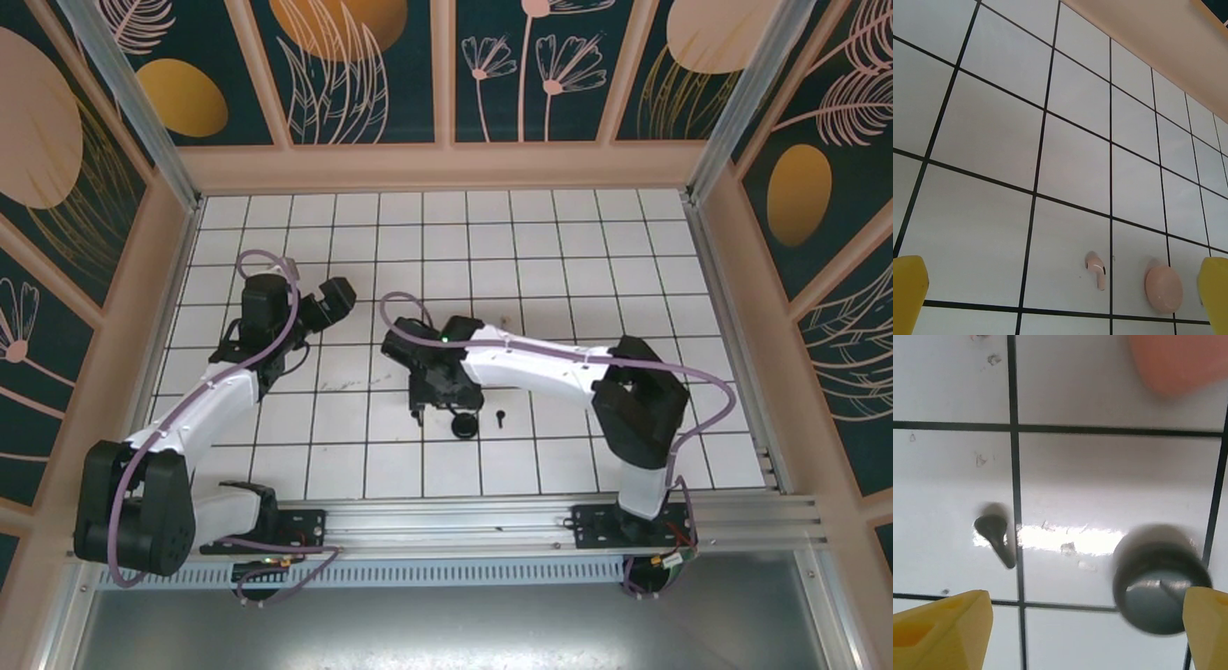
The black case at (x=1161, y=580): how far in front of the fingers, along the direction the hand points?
About 3.9 centimetres.
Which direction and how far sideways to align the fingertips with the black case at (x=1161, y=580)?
Right by 3.6 centimetres.
